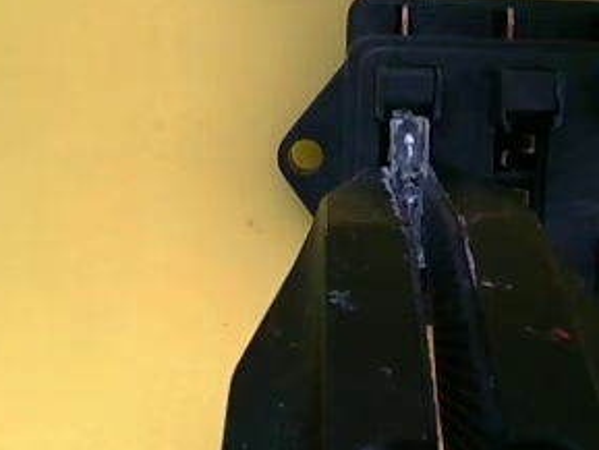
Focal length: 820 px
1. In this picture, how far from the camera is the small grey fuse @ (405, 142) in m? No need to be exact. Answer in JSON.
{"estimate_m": 0.10}
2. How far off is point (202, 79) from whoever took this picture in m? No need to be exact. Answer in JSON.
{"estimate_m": 0.13}
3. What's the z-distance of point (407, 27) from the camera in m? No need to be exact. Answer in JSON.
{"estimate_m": 0.12}
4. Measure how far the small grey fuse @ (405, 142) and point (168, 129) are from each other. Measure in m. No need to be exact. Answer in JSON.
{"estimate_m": 0.04}
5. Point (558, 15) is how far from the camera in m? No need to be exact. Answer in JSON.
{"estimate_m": 0.12}
